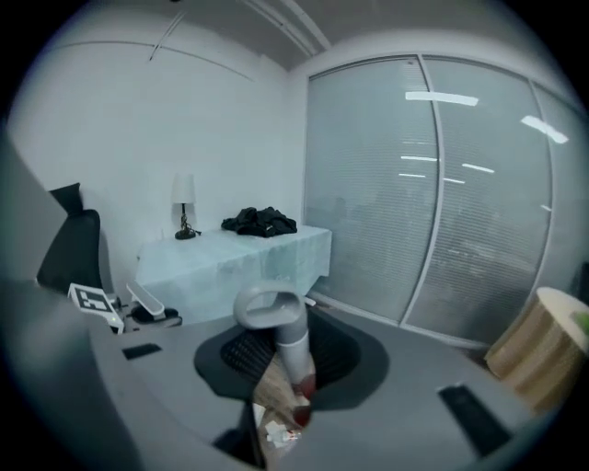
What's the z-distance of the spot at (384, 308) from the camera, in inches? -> 38.2 inches
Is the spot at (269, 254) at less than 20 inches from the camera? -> No
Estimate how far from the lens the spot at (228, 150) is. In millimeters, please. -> 866 millimeters
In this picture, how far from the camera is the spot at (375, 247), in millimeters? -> 958 millimeters
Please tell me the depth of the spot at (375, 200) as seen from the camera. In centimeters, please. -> 89.7 centimeters
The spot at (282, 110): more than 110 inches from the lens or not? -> No
